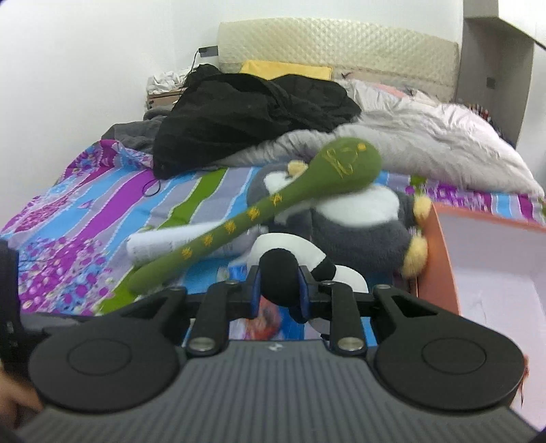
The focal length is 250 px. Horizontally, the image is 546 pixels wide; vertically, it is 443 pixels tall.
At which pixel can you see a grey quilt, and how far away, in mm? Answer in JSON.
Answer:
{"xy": [427, 143], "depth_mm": 556}

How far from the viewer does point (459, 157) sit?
54.1 centimetres

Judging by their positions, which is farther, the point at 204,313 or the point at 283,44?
the point at 283,44

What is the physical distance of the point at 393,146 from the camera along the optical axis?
0.551m

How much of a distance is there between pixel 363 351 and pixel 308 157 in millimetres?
552

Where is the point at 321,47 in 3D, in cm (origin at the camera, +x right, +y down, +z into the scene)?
(30.5, -114.5, 149.7)

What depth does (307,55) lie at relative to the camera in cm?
154.2

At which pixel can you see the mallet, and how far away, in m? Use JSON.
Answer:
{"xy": [273, 208], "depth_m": 0.357}

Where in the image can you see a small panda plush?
[290, 252]

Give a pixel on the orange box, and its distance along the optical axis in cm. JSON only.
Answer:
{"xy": [485, 259], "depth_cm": 32.8}

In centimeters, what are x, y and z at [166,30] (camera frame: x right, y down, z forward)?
(-88.9, -143.7, 149.1)

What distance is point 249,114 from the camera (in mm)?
555

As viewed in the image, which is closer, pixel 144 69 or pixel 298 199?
pixel 298 199

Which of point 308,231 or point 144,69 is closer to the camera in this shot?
point 308,231

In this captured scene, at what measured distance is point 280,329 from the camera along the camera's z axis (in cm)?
27.1

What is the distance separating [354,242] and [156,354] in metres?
0.296

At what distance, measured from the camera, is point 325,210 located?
36.3 cm

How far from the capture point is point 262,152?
599 millimetres

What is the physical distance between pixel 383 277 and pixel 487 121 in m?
1.853

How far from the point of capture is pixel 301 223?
0.366m

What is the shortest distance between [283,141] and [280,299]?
50.6cm
